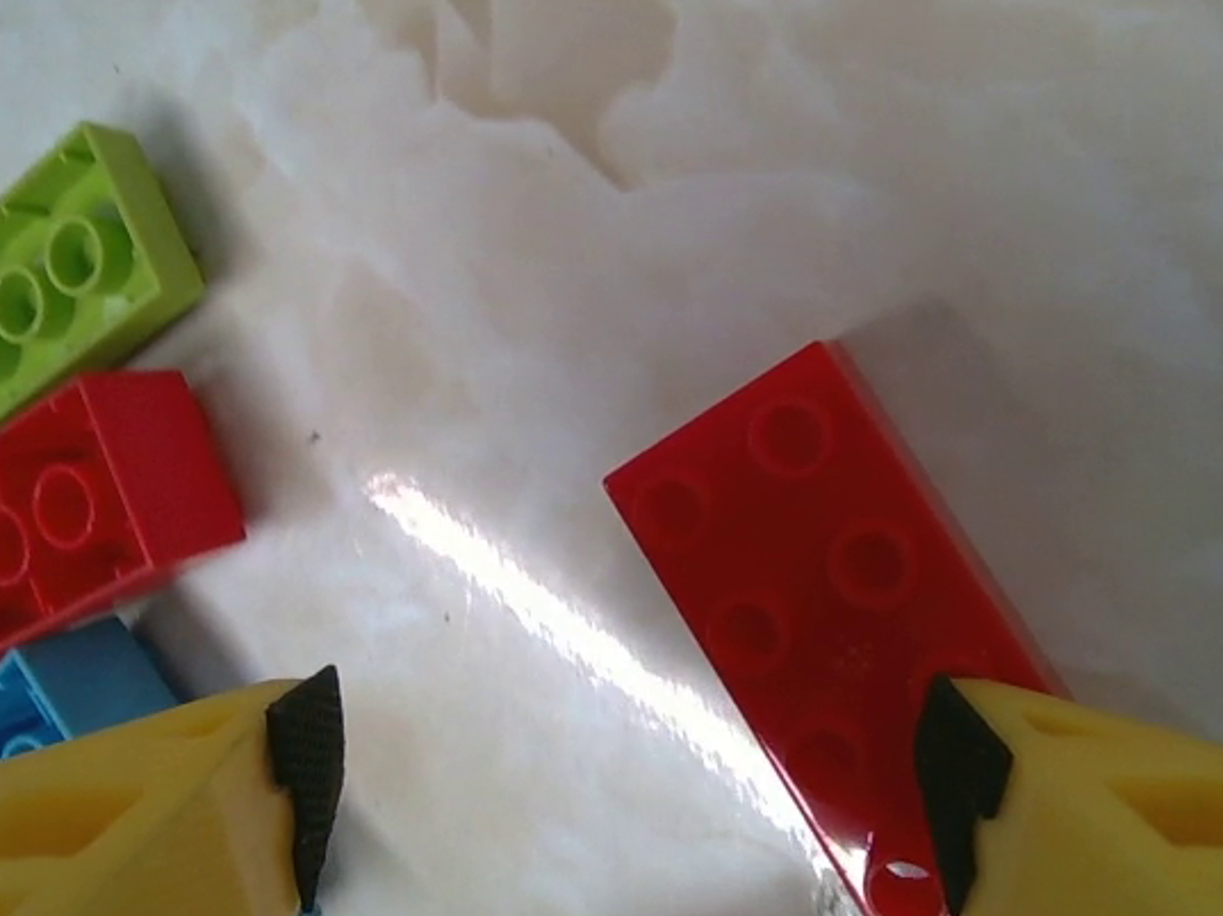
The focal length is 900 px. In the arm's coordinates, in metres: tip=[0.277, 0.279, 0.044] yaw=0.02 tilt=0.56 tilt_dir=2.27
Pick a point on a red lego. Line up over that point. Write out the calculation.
Red lego: pixel (816, 593)
Spot straight below the gripper: (716, 631)
Gap right in the image: about 0.017 m
Gap up in the image: about 0.011 m
Image right, in the arm's axes = (cos(yaw), sin(yaw)) = (cos(0.02), sin(0.02)) = (1.000, 0.020)
Image up, in the arm's axes = (-sin(yaw), cos(yaw)) = (-0.020, 1.000)
Move = gap right * image right + gap up * image up = 0.017 * (1.000, 0.020) + 0.011 * (-0.020, 1.000) = (0.017, 0.011) m
Goal = tip + move = (0.277, 0.279) + (0.017, 0.011) = (0.294, 0.290) m
Length of the move = sqrt(0.017^2 + 0.011^2) = 0.02025 m
Lined up before the move (within 0.02 m)? 0.02025 >= 0.02, so no
